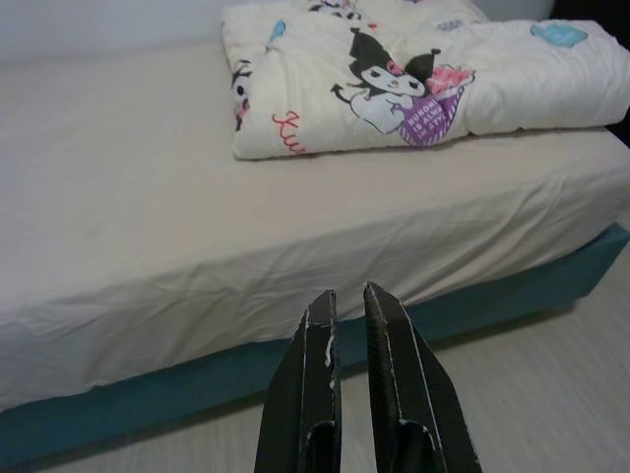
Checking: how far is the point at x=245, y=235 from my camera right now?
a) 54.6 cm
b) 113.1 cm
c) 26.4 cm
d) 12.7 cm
a
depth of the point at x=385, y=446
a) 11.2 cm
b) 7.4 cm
b
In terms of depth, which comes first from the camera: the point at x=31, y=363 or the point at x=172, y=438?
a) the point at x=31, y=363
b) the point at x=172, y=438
a
